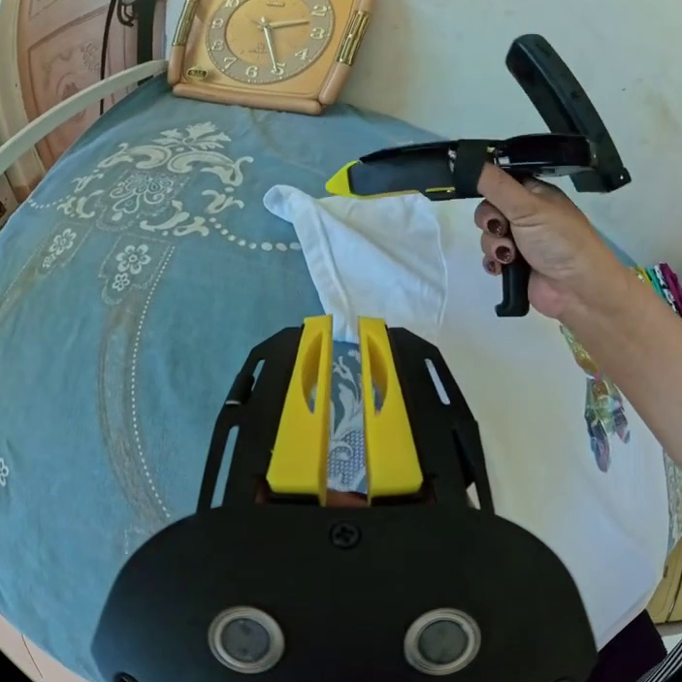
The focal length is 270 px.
Query: Depth to point (307, 471), please. Roughly is fine.
Result: about 65 mm
Query: I'd like to know the distance between point (429, 284) and point (307, 471). Roughly is fine.
Result: about 252 mm
Query: Depth-wise, point (146, 123) or point (410, 434): which comes first?
Result: point (410, 434)
